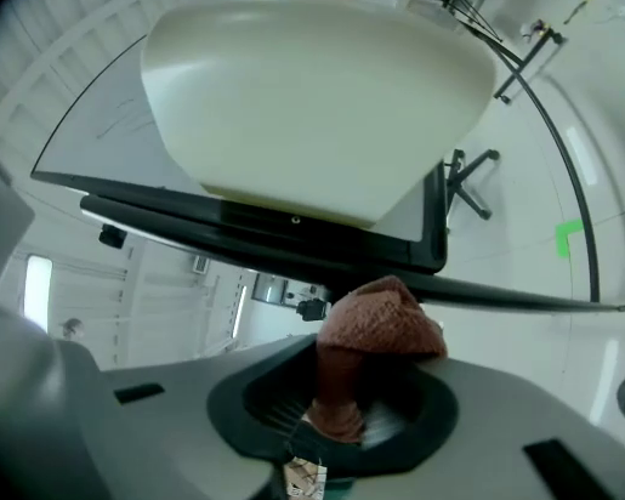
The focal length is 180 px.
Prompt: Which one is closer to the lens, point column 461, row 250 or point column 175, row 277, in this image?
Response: point column 461, row 250

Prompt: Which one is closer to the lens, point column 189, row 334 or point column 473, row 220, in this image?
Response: point column 473, row 220

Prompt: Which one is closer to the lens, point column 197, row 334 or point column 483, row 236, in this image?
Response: point column 483, row 236

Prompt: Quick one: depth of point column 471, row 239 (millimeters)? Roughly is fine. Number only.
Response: 919

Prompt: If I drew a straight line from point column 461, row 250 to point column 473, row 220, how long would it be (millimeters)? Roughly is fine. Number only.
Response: 225

